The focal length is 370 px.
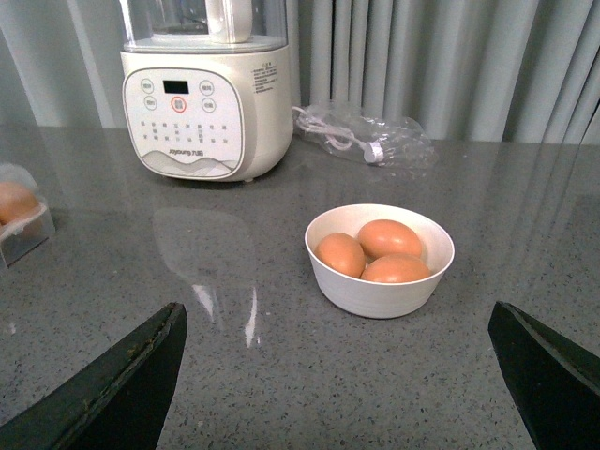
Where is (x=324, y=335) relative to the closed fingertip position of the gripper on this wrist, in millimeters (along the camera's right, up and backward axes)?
(10, -56, -177)

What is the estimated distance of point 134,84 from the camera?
427 millimetres

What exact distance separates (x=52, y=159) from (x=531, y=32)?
80.0 centimetres

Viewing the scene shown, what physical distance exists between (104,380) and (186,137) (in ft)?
1.357

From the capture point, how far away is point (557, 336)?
0.082 metres

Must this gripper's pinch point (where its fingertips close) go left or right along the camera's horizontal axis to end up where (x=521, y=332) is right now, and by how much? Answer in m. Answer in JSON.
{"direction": "right", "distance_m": 0.044}

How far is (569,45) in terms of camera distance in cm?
58.0

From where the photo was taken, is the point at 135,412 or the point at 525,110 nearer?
the point at 135,412

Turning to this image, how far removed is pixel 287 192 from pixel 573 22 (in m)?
0.514

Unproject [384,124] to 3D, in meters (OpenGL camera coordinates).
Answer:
(0.125, 0.157, -0.556)

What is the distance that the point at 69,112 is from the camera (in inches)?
30.35

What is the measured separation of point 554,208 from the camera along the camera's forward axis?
45.2 centimetres

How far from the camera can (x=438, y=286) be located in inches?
12.84

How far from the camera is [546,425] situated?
3.16 inches

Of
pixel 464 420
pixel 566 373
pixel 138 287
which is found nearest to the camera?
pixel 566 373

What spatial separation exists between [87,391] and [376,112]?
67.8 cm

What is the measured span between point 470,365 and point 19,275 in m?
0.388

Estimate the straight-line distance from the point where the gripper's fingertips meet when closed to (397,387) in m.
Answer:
0.169

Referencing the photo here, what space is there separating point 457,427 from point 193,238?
289mm

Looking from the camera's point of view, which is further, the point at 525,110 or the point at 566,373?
the point at 525,110

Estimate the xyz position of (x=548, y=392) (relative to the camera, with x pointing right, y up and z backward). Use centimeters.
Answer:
(5.3, -3.5, -7.9)

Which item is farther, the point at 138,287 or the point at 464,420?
the point at 138,287

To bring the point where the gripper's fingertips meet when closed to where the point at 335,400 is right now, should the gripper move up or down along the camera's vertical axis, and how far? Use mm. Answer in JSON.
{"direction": "down", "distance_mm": 84}

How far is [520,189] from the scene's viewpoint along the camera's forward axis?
0.501 metres

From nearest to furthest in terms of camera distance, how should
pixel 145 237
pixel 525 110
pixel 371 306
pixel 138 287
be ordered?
pixel 371 306 → pixel 138 287 → pixel 145 237 → pixel 525 110

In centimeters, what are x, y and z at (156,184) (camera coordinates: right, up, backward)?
(-19.8, 6.2, -51.0)

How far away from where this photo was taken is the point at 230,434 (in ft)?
0.701
